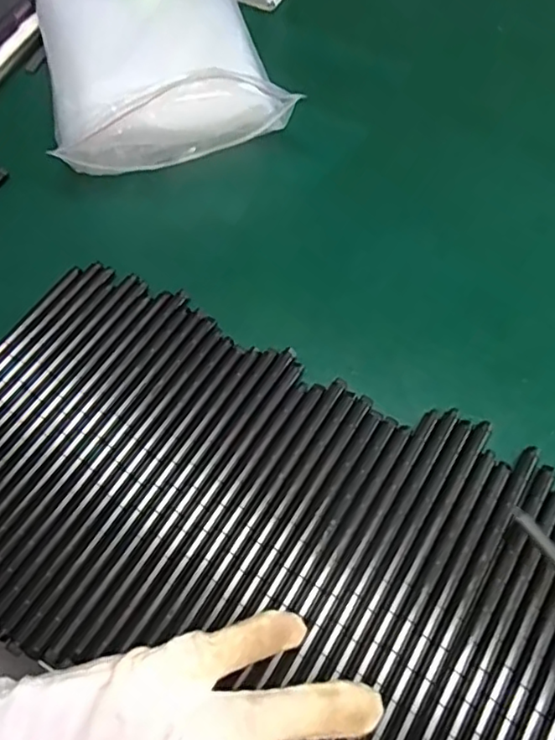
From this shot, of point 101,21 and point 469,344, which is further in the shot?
point 101,21

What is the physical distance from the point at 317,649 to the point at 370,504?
0.067 meters

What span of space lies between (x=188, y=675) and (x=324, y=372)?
0.156m

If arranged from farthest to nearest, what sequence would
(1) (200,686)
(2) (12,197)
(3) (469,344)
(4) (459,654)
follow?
(2) (12,197) → (3) (469,344) → (4) (459,654) → (1) (200,686)

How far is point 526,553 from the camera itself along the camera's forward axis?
0.264m

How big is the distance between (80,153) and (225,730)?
1.030ft

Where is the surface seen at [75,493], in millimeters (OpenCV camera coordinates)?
(-97, 59, 288)

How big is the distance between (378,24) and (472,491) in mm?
403

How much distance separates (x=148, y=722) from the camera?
0.702ft

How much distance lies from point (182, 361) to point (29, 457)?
89mm

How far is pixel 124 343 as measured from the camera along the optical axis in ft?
1.077

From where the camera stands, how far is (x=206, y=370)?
0.317m

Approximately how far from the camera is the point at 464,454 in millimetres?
288

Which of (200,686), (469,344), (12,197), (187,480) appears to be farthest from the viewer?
(12,197)

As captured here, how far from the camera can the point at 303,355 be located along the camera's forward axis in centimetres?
32.3

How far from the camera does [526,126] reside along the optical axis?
437 millimetres

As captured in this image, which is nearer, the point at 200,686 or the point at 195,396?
the point at 200,686

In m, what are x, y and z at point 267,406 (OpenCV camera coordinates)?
(-0.005, 0.018, 0.306)

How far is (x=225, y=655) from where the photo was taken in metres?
0.234

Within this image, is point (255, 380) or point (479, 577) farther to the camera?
point (255, 380)

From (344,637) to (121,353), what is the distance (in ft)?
0.589

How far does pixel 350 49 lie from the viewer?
47.4 centimetres

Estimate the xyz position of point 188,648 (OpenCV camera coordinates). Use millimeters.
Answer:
(-35, 108, 234)
